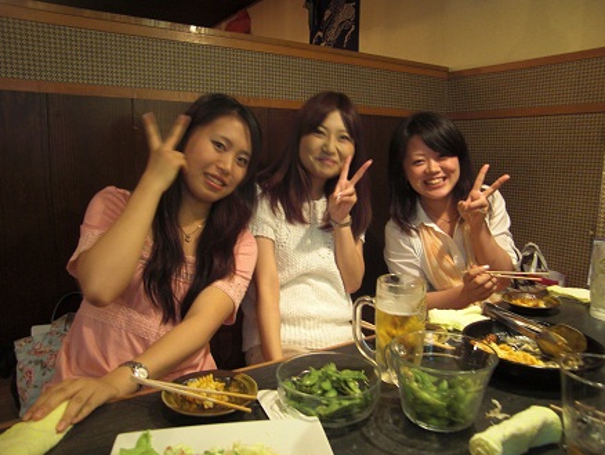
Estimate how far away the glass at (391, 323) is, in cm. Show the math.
Endpoints: (389, 273), (389, 382)
True size ≈ 18.5 cm
Size in the image = 382 - 273 = 109 px
Focal length ≈ 490 px
Depth = focal length * true size / size in the image = 490 * 18.5 / 109 = 83.2 cm
